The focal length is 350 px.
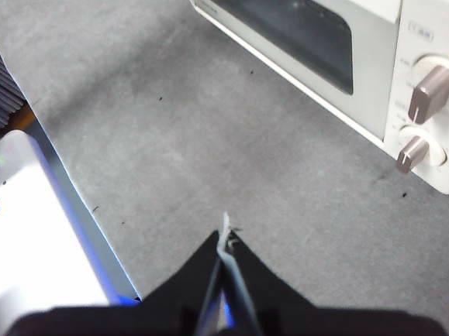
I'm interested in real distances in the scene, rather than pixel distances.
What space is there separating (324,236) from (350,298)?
57 mm

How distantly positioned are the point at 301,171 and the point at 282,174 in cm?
1.9

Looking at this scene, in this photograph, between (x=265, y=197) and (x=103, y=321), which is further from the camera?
(x=265, y=197)

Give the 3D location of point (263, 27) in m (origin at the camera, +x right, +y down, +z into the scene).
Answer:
(0.038, -0.135, 0.339)

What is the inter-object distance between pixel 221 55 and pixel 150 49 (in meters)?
0.111

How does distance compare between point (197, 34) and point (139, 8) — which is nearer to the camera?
point (197, 34)

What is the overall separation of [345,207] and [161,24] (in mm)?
362

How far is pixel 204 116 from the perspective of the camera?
418 mm

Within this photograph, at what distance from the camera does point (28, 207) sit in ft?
1.505

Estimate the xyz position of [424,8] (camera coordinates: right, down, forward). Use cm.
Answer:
(9.1, -7.3, 16.1)

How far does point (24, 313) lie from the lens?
15.74 inches

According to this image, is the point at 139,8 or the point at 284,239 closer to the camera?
the point at 284,239

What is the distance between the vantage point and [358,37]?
217 mm

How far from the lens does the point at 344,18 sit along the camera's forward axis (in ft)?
0.704

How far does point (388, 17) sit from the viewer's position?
182 mm

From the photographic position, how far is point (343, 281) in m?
0.303

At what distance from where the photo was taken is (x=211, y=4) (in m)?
0.401
